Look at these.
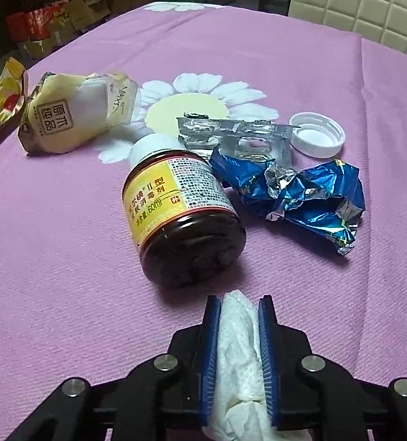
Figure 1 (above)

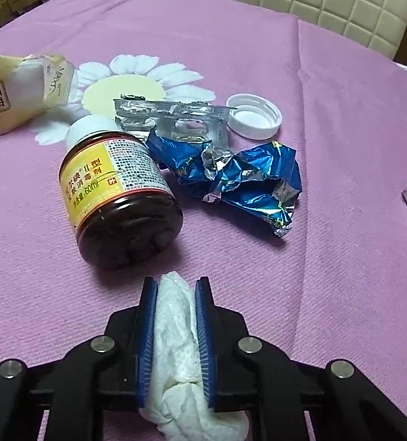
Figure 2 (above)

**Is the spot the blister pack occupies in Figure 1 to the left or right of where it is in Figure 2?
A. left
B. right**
B

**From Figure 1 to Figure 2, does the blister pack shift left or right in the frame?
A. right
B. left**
B

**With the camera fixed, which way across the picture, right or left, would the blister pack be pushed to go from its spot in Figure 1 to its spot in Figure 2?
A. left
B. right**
A

